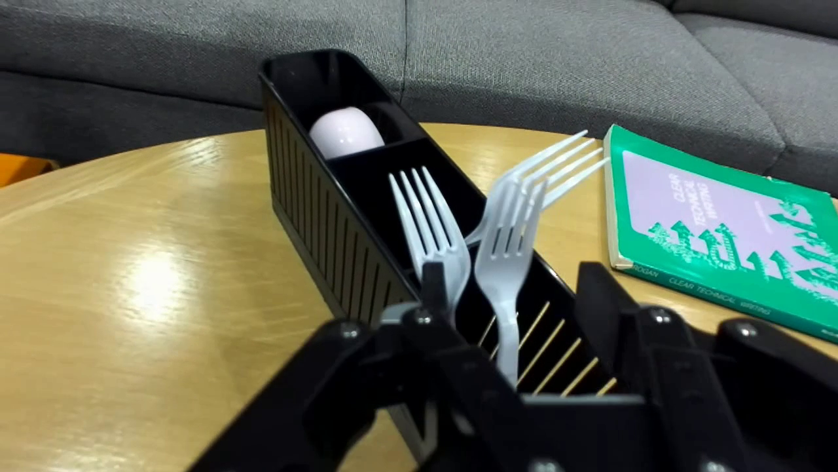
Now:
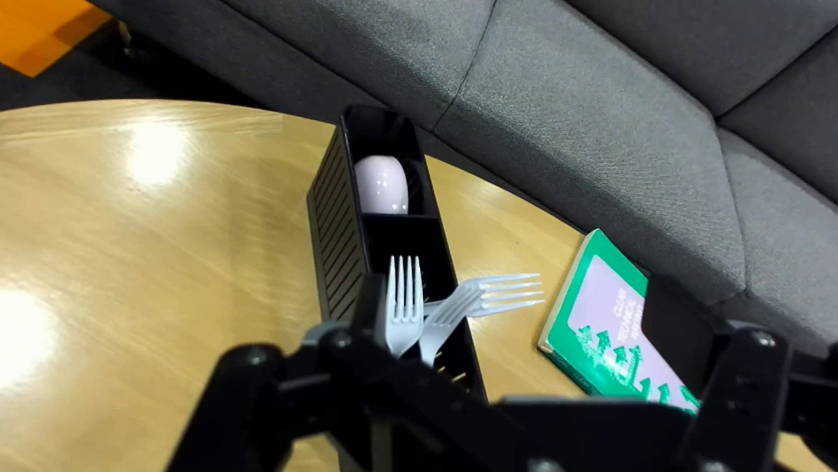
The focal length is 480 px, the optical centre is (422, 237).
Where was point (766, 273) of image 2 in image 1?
[799, 121]
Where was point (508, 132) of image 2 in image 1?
[472, 92]
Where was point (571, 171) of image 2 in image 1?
[554, 103]
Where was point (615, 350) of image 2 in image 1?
[701, 237]
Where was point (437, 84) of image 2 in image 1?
[380, 75]
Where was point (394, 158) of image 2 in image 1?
[351, 108]
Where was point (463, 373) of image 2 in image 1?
[547, 306]
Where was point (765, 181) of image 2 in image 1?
[747, 41]
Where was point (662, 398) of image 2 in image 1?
[782, 269]
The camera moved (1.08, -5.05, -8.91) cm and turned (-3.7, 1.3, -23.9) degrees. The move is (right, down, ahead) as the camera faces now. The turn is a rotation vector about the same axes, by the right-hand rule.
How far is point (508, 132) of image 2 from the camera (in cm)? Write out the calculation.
In image 1: (472, 92)
Lens distortion: small
Corrected for the turn = (472, 92) rotated by (3.7, -1.3, 23.9) degrees = (524, 90)
Shift in y = 90 - 132 = -42 px
Pixels from centre = 90 - 237 = -147 px
Depth = (focal length * move down - pixels from centre * move ahead) / shift = (480 * (-5.05) - (-147) * (-8.91)) / (-42) = (-2424 - 1309.77) / (-42) = -3733.77 / (-42) = 88.9 cm
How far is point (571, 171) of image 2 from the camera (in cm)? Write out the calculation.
In image 1: (554, 103)
Lens distortion: small
Corrected for the turn = (554, 103) rotated by (3.7, -1.3, 23.9) degrees = (594, 135)
Shift in y = 135 - 171 = -36 px
Pixels from centre = 135 - 237 = -102 px
Depth = (focal length * move down - pixels from centre * move ahead) / shift = (480 * (-5.05) - (-102) * (-8.91)) / (-36) = (-2424 - 908.82) / (-36) = -3332.82 / (-36) = 92.6 cm
